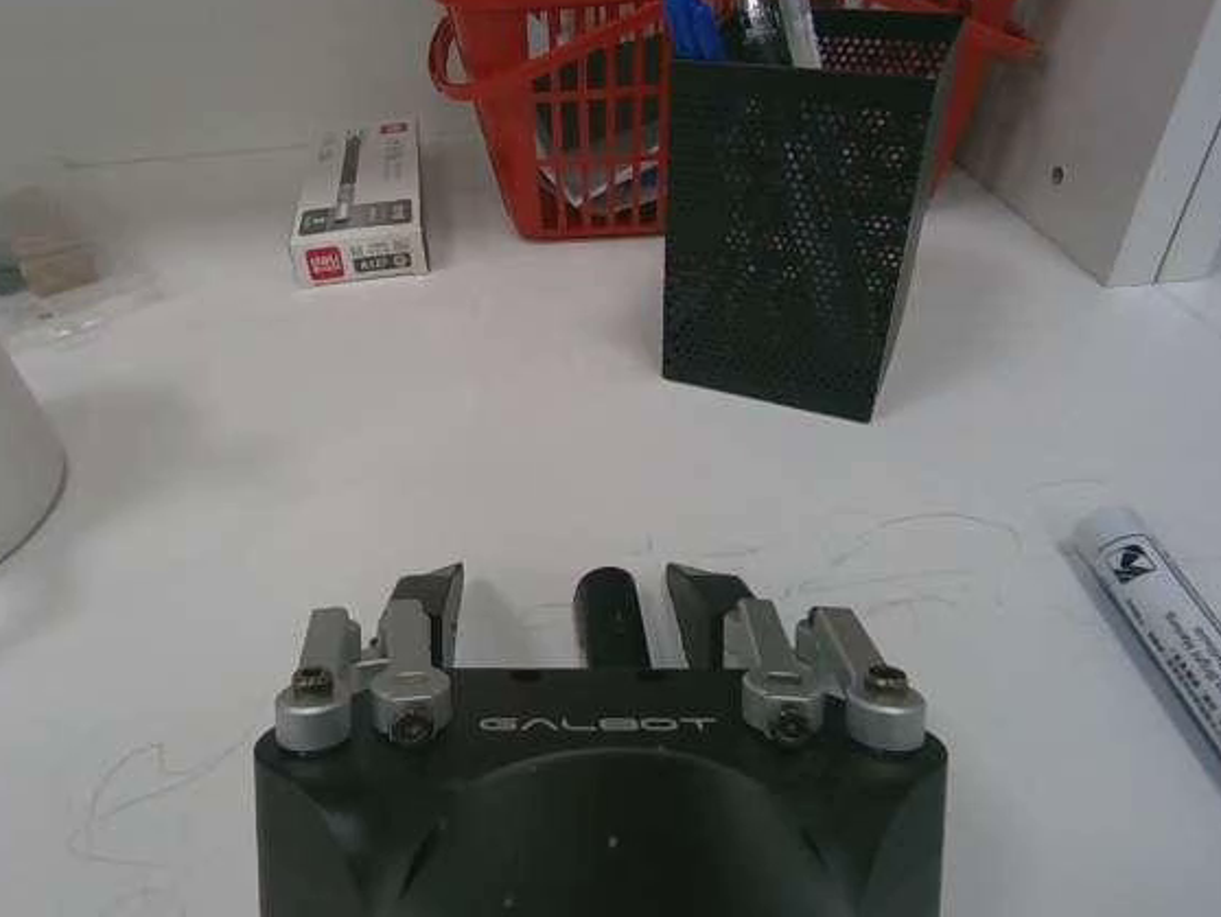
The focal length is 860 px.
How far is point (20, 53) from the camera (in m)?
0.484
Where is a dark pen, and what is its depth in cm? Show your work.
Pixel: (602, 618)
Endpoints: (574, 627), (641, 616)
Apparent size = √((641 − 574)² + (627 − 616)²) = 68 px
True size ≈ 1.6 cm
Depth = focal length × true size / apparent size = 860 × 1.6 / 68 = 20.2 cm
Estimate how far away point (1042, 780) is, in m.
0.180
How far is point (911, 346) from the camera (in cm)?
30.8
